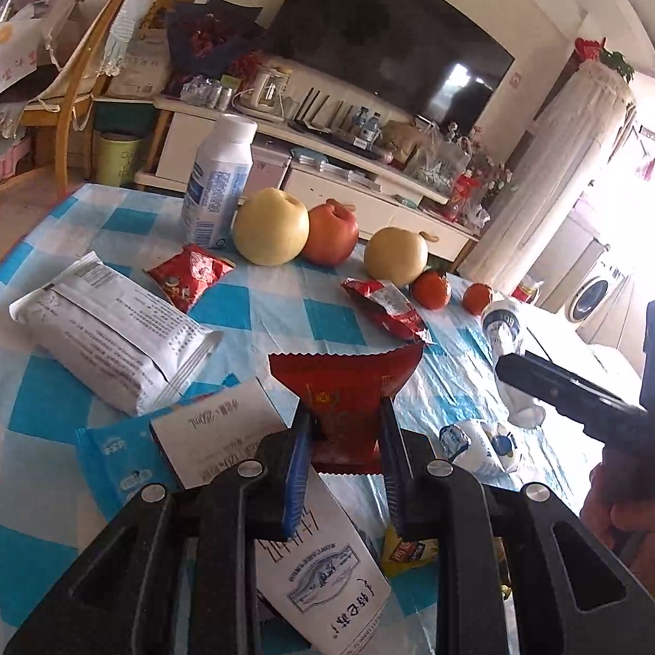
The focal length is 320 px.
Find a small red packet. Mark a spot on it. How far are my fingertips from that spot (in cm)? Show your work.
Where the fingertips would meet: at (348, 409), depth ≈ 13.1 cm
Small red packet: at (380, 299), depth ≈ 33.9 cm
Ahead = object depth - fingertip depth = 33.9 - 13.1 = 20.8 cm
Right of the fingertips ≈ 3.3 cm
Down from the fingertips ≈ -6.2 cm
Total distance = √(ahead² + right² + down²) = √(20.8² + 3.3² + (-6.2)²) = 22.0 cm
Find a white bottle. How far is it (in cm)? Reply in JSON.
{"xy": [223, 155], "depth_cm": 24.2}
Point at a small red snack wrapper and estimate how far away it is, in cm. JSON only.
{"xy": [342, 390], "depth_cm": 10.3}
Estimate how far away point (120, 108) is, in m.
0.833
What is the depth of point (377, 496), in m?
0.188
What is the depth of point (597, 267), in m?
1.888
